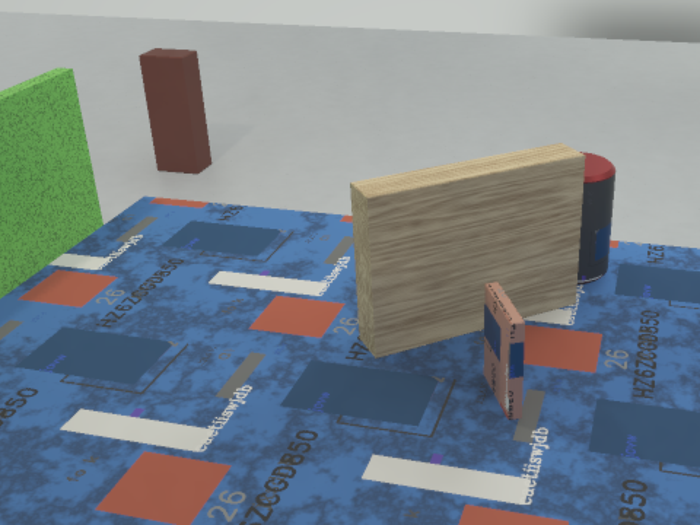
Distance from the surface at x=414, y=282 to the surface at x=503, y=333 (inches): 4.3
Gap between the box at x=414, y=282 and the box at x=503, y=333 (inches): 2.4
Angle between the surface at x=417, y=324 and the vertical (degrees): 0
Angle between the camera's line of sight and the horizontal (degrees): 27
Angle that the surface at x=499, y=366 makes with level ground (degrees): 90
